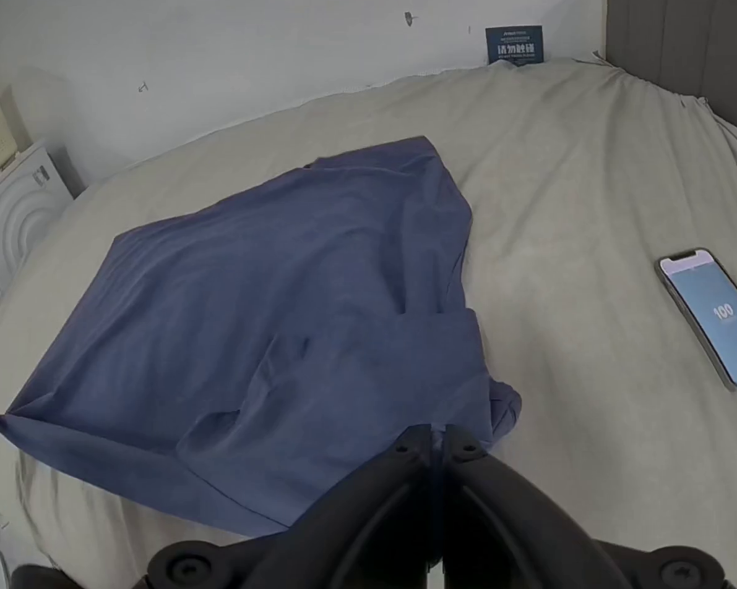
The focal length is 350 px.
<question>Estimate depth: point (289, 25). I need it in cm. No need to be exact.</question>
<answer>Approximately 85 cm.</answer>
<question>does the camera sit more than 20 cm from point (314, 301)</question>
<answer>Yes.</answer>
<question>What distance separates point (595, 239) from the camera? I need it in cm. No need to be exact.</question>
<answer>Approximately 28 cm.</answer>
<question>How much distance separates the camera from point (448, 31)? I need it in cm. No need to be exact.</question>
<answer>Approximately 82 cm.</answer>
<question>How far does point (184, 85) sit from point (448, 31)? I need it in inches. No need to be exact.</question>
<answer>Approximately 35 in.</answer>
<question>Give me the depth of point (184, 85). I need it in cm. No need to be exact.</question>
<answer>Approximately 100 cm.</answer>
